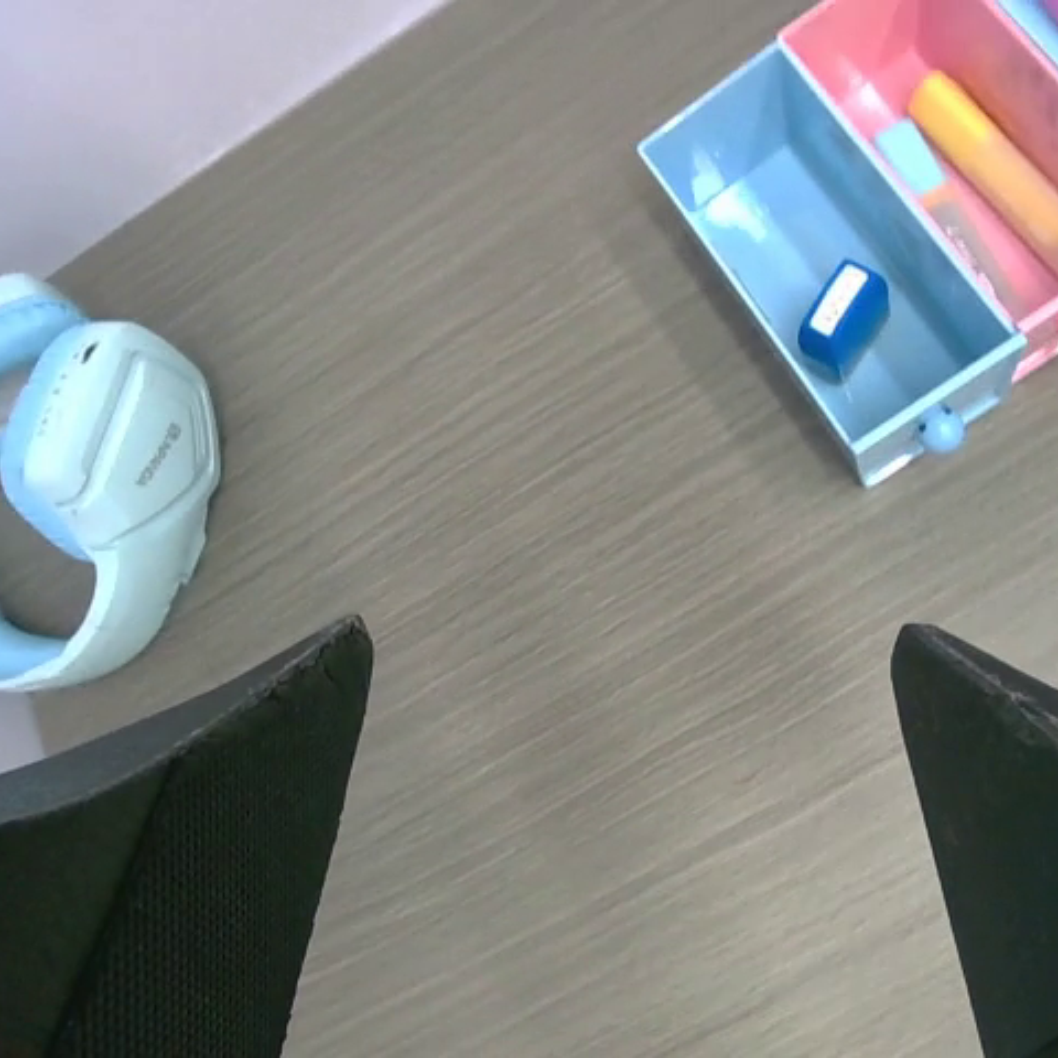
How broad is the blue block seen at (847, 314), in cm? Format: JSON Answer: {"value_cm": 4.4}
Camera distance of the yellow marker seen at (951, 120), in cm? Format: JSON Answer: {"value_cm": 39.0}
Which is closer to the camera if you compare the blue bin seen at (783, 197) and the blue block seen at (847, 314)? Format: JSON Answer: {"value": "blue block"}
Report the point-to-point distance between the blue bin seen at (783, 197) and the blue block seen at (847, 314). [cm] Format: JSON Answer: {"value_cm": 10.1}
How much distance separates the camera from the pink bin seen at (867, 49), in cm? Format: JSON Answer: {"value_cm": 39.8}
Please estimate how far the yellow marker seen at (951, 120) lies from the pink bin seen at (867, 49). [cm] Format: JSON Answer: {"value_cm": 5.2}
